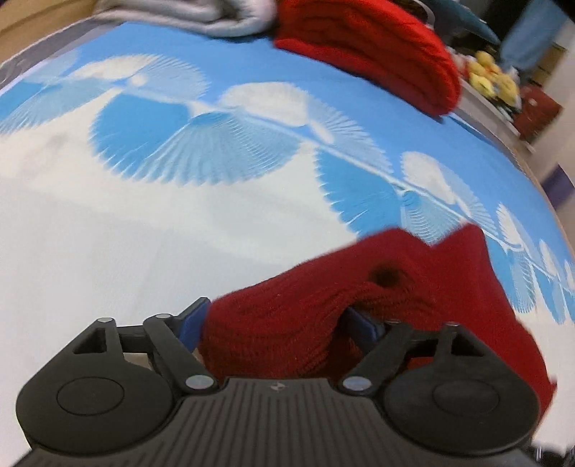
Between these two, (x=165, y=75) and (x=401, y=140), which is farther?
(x=401, y=140)

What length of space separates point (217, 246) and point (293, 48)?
62.6 centimetres

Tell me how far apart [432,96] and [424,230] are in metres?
0.555

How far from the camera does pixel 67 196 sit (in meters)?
0.197

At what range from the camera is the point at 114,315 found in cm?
16.5

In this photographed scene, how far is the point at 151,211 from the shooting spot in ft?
0.724

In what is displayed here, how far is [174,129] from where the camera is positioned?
28.8 centimetres

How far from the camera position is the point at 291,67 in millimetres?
517

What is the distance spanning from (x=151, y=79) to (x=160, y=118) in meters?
0.127

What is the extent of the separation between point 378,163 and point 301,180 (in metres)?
0.164

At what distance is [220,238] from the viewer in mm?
230

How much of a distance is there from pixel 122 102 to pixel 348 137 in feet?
1.156

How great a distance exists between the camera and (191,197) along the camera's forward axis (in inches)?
9.53

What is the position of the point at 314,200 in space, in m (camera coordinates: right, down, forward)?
(0.039, -0.043, 0.292)

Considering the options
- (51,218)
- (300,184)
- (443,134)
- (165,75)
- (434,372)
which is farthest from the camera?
(443,134)

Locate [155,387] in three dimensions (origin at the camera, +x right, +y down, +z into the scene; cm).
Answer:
(-3.1, 3.7, 5.4)

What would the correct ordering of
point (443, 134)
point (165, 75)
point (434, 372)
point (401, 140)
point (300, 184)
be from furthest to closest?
point (443, 134) → point (401, 140) → point (165, 75) → point (300, 184) → point (434, 372)

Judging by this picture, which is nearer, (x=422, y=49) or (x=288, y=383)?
(x=288, y=383)

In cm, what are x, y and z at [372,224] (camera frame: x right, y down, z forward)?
(10.9, -1.8, 30.2)

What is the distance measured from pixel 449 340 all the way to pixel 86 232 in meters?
0.258

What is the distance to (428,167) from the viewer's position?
1.492 ft

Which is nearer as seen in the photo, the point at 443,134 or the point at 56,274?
the point at 56,274

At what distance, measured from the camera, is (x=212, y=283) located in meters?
0.206
